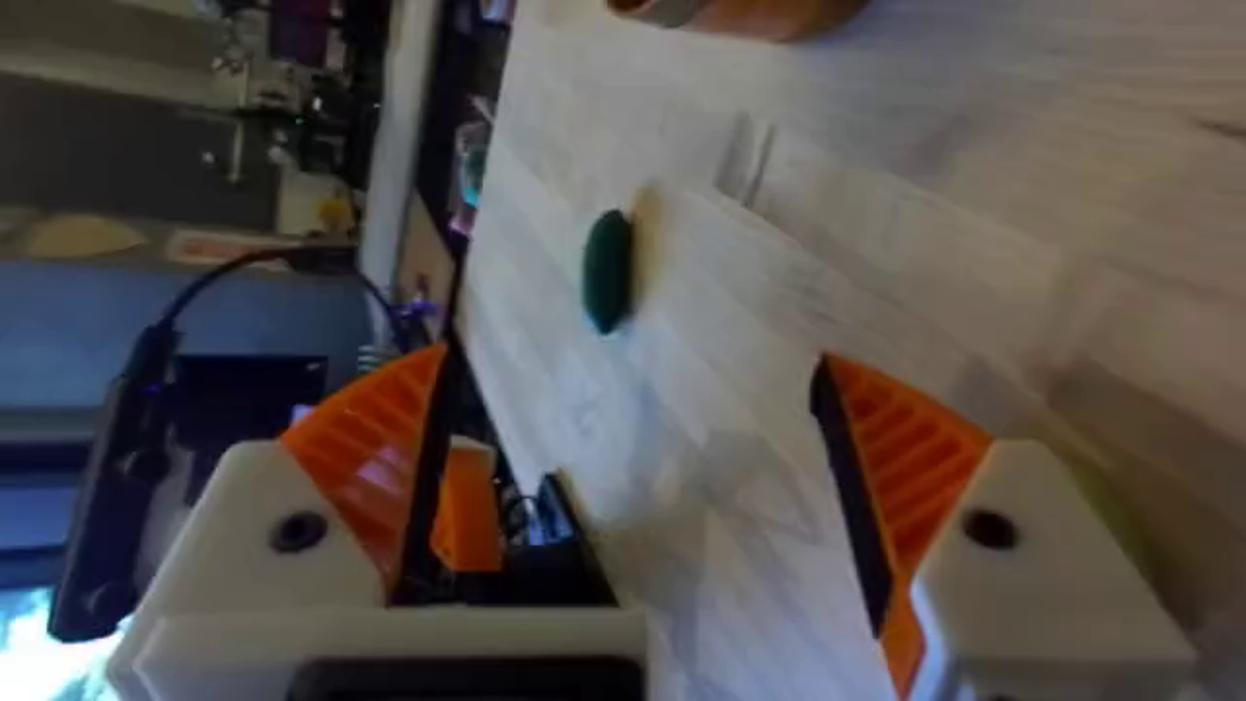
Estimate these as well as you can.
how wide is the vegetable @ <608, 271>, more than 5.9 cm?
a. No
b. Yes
a
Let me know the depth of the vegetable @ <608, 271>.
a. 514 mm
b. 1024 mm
a
